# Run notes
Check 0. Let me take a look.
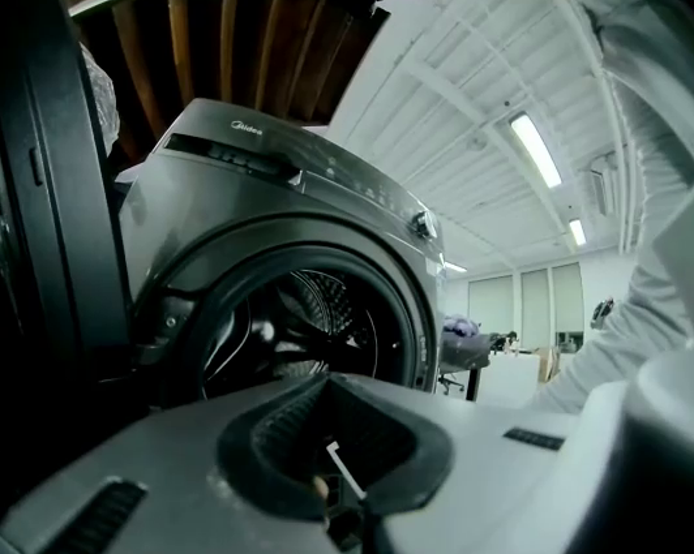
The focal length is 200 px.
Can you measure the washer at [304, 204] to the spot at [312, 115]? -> 79.2 inches
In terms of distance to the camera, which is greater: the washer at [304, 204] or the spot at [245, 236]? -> The washer at [304, 204]
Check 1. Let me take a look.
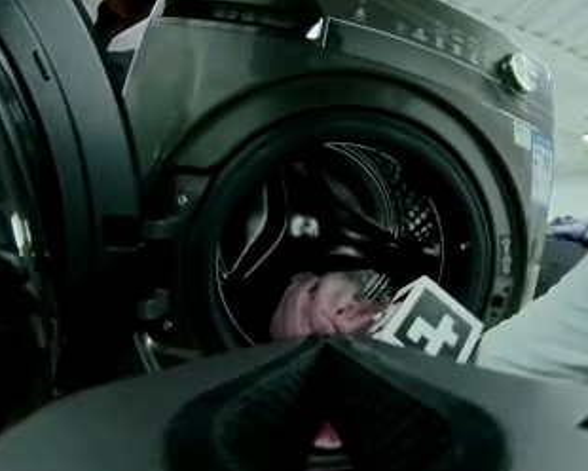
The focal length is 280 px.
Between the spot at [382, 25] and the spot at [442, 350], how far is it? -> 13.1 inches
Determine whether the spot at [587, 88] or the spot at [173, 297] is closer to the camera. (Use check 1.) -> The spot at [173, 297]
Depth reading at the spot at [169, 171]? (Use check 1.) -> 10.8 inches
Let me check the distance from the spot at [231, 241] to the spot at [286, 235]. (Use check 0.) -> 2.6 inches
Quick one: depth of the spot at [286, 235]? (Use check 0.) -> 9.2 inches
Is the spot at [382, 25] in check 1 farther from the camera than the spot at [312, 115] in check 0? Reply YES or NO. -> NO
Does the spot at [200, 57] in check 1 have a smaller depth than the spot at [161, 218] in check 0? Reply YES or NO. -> NO
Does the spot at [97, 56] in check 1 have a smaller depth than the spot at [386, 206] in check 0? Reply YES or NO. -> YES
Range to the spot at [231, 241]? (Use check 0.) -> 7.6 inches
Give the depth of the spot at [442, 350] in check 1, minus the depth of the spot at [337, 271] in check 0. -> -3.9 inches
